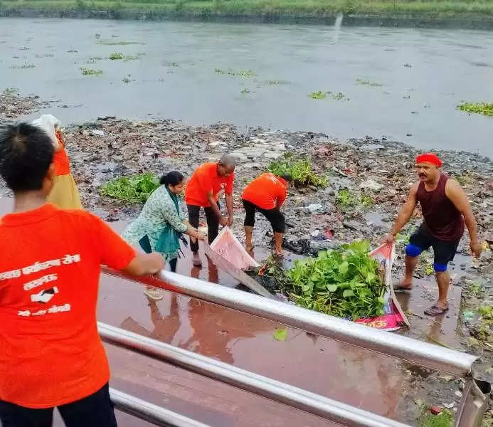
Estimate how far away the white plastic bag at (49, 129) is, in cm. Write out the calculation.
Opposite edges: (33, 120), (59, 147)
Real size: about 34.0 cm
Size in the image = sqrt((59 - 33)^2 + (147 - 120)^2) = 37 px
Focal length: about 490 px
Distance = focal length * real size / size in the image = 490 * 34.0 / 37 = 450.3 cm
